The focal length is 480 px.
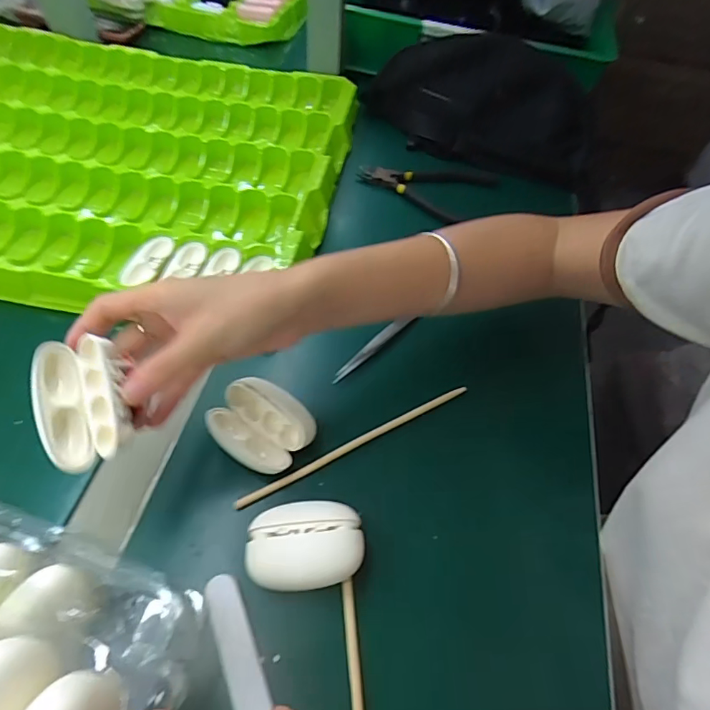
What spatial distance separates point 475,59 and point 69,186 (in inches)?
17.87

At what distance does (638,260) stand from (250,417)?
0.265 meters

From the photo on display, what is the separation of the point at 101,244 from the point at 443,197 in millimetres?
353

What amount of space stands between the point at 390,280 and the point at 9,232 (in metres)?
0.377

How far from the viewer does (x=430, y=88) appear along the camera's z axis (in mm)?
556

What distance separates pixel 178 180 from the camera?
47.7 cm

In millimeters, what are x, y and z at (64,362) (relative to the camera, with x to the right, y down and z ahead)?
(-158, 4, 263)

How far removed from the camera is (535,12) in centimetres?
62.2

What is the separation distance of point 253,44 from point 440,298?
61.6cm

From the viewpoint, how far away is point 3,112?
53.3cm

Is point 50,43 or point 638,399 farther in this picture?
point 638,399

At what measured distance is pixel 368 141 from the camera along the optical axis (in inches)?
22.40

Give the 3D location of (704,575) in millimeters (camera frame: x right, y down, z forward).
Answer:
(170, 108, 235)

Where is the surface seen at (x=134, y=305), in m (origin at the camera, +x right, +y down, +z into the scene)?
(-0.124, -0.028, 0.273)

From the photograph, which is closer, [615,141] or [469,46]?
[469,46]

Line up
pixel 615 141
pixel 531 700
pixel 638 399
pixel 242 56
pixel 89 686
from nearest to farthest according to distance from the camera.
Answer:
pixel 89 686 < pixel 531 700 < pixel 242 56 < pixel 638 399 < pixel 615 141

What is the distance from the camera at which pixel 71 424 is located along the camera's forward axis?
10.12 inches

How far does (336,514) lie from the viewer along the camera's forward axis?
29.8cm

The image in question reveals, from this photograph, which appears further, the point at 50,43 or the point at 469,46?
the point at 50,43

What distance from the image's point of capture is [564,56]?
0.583 meters

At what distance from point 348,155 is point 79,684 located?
52.5 centimetres

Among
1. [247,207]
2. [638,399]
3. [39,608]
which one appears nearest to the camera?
[39,608]

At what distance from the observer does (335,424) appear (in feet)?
1.271
